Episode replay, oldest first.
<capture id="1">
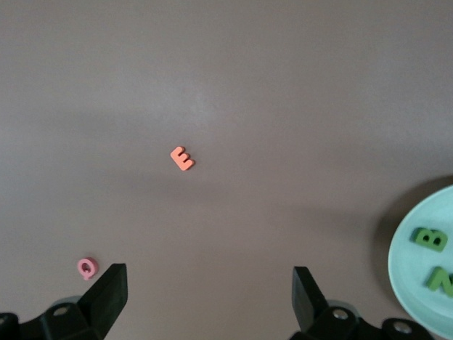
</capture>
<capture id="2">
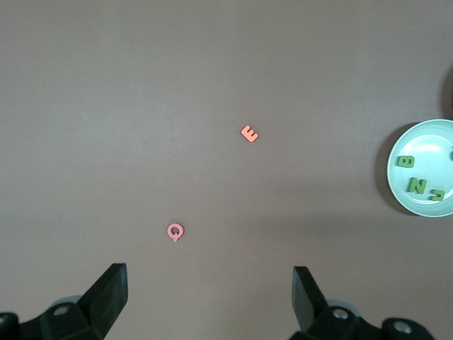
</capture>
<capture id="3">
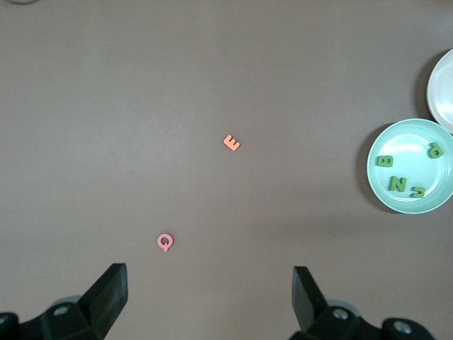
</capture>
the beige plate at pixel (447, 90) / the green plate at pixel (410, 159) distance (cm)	16.2
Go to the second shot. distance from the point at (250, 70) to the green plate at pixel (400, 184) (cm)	39.4
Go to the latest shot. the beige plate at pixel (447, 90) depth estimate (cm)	59.1
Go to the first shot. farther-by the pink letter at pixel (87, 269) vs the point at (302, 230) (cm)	9.4
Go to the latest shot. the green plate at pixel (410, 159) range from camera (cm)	59.9
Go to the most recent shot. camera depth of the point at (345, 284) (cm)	61.2
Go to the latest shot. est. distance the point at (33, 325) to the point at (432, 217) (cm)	72.6
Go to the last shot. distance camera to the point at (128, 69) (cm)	60.6
